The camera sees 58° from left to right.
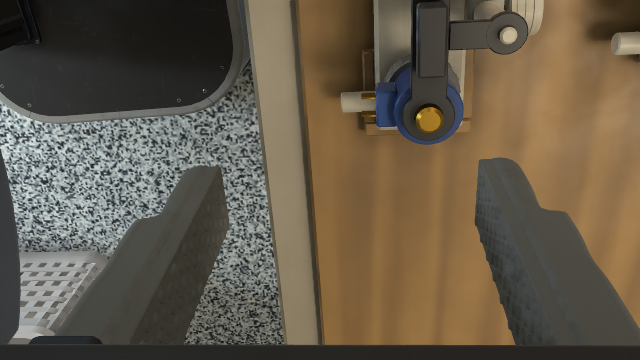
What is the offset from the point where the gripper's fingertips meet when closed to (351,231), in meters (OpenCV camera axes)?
(0.012, 0.029, 0.207)

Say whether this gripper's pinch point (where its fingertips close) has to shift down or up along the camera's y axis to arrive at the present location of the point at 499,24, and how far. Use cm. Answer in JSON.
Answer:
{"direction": "up", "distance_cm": 6.9}

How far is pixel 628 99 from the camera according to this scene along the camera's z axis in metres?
0.32

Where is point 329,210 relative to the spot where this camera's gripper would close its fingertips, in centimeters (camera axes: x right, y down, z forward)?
(-0.2, 1.6, 20.1)

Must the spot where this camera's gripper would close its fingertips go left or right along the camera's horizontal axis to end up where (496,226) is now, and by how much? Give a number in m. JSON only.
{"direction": "right", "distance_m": 0.032}

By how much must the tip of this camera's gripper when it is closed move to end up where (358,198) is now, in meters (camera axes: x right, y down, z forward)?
(0.016, 0.008, 0.196)

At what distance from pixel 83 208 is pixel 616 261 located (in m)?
1.29

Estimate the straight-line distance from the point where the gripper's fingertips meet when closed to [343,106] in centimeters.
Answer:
15.4

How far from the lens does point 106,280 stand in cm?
11.5

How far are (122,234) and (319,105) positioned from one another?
121.8 cm

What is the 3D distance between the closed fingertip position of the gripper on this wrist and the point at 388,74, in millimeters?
146

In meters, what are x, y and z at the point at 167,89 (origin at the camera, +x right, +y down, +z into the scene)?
(-0.262, -0.155, 0.989)

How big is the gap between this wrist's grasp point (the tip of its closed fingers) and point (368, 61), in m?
0.16

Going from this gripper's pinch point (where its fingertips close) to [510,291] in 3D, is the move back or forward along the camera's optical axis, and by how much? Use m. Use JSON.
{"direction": "back", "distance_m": 0.042}

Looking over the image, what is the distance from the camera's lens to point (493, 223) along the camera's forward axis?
0.14m

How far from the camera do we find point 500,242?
0.13 metres

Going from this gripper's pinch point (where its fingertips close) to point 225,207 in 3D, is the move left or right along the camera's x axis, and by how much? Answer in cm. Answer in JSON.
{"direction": "left", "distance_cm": 3.5}

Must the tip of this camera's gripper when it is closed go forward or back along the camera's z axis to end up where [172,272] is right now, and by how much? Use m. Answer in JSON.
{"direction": "back", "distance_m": 0.043}

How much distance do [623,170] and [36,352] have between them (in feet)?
1.12

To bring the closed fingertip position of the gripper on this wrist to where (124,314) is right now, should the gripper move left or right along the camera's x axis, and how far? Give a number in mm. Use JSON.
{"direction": "left", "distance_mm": 44}
